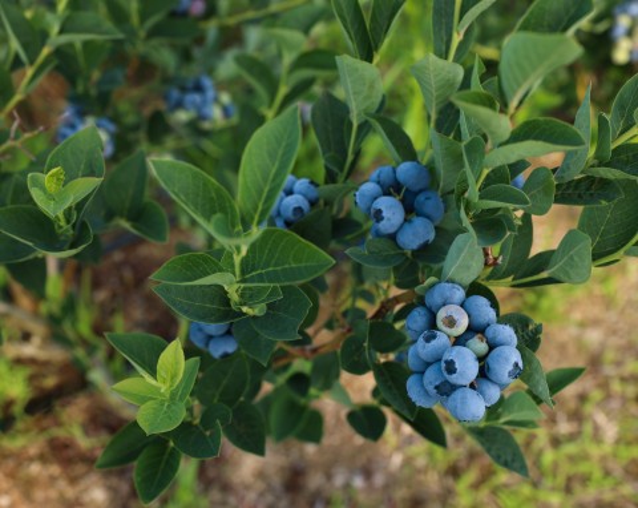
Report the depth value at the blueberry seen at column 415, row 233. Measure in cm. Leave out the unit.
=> 46.1
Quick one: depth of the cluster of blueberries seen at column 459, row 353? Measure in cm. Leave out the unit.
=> 40.5
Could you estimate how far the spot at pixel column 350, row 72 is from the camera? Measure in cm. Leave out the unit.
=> 45.2
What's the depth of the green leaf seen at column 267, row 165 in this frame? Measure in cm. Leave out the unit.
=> 42.7
